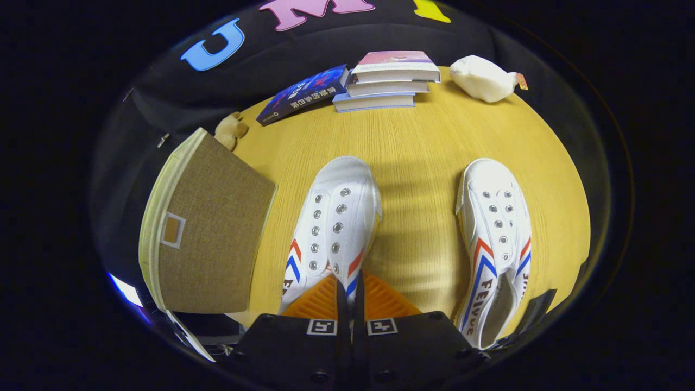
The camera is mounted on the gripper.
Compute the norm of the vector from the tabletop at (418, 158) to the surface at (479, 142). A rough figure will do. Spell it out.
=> Five inches.
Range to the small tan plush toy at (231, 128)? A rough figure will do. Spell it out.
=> Seventeen inches.
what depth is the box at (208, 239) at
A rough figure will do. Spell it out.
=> Six inches.
